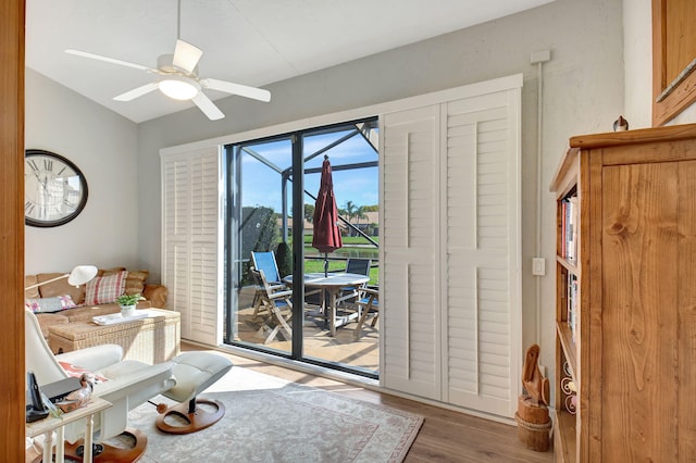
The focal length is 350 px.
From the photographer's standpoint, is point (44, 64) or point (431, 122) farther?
point (44, 64)

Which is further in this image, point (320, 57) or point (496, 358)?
point (320, 57)

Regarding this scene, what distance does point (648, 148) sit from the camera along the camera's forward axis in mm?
855

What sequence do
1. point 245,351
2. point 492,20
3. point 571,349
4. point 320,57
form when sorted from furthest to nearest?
point 245,351 → point 320,57 → point 492,20 → point 571,349

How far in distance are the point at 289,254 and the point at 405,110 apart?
1739 mm

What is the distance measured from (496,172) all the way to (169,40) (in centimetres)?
291

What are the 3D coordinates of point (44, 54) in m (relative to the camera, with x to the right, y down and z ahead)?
(-3.00, -1.74, 3.46)

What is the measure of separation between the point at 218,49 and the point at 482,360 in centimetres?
326

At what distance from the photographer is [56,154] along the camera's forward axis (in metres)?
4.00

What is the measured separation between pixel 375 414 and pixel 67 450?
184 cm

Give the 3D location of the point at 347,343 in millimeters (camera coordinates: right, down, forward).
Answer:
(-5, 1067, 3324)

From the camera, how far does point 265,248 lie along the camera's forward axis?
367 centimetres

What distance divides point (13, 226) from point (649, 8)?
242 centimetres

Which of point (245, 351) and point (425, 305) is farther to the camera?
point (245, 351)

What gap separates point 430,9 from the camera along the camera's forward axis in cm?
239

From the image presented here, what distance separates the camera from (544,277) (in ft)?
7.68

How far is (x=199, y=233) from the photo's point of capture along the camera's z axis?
399 cm

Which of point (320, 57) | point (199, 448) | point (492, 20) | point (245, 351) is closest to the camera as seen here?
point (199, 448)

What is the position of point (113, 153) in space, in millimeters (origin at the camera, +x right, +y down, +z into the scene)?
(-3027, -1004, 4527)

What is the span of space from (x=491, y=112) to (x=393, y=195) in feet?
2.93

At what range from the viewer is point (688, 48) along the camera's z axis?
1038 mm

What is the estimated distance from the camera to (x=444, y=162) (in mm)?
2543

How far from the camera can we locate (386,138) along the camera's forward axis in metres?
2.79
